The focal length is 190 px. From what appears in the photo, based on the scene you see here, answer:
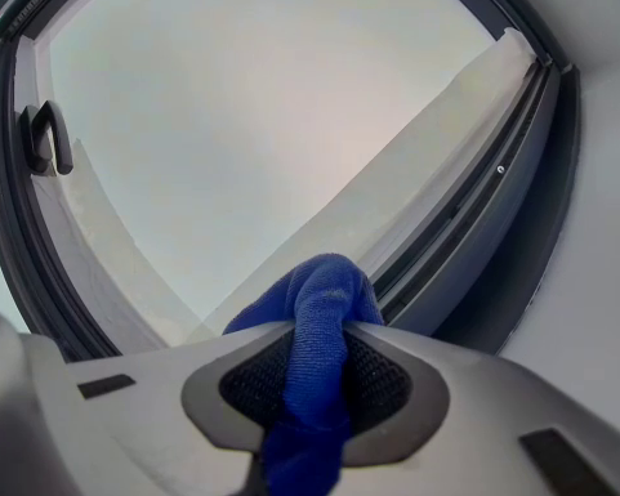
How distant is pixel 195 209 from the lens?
15.8cm

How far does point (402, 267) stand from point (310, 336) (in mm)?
84

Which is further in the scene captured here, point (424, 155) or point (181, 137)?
point (424, 155)

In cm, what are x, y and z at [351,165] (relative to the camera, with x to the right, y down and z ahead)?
(3.8, -7.7, 16.9)

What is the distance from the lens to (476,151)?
152 millimetres

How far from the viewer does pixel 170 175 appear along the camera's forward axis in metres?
0.151

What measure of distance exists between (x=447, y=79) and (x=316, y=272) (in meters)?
0.295

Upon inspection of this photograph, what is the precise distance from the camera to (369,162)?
0.557ft

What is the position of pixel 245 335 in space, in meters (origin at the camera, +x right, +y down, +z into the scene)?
(-0.031, 0.043, 0.090)

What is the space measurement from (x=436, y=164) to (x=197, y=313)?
0.933 ft

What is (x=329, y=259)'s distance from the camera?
0.114 m

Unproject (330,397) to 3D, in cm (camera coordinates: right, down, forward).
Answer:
(0.9, 6.9, 7.9)

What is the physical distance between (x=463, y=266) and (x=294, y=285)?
10.6 cm

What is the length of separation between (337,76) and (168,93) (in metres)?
0.173

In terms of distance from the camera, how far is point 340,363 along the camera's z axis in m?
0.085

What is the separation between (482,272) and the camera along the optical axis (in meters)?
0.102

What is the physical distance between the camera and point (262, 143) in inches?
6.18

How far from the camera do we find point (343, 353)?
8.7cm

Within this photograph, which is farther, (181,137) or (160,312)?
(160,312)

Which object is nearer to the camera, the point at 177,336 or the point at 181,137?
the point at 181,137

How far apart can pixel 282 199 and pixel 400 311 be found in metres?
0.126
